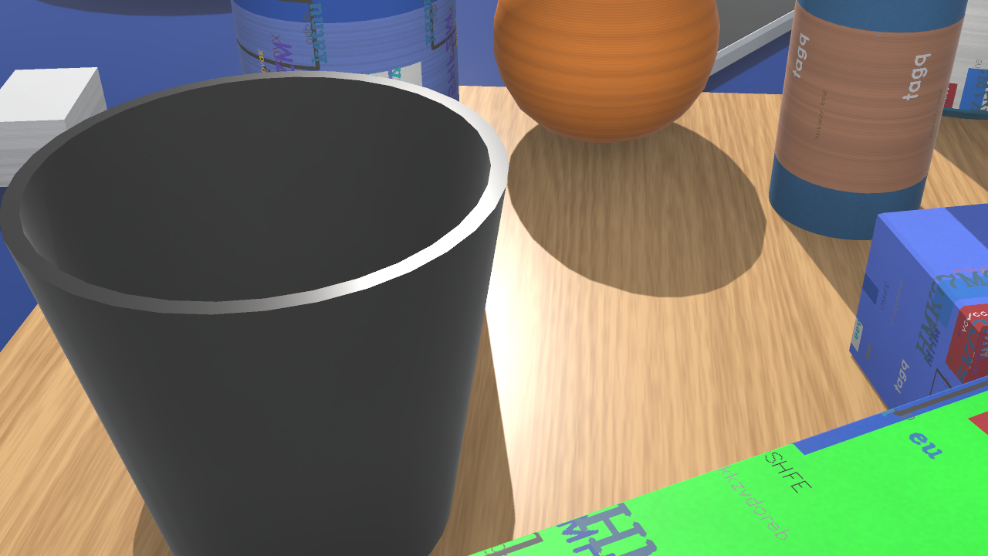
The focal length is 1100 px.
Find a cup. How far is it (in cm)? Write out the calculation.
Pixel: (284, 376)
Edges: (43, 313), (483, 313)
Size in pixels = 483 - 43 = 440 px
Physical size: about 6.8 cm
Depth = focal length * physical size / size in pixels = 1100 * 6.8 / 440 = 17.0 cm
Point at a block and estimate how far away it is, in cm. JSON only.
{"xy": [43, 110], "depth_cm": 33.5}
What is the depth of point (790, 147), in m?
0.304
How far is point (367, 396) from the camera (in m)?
0.167
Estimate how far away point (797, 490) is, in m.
0.131
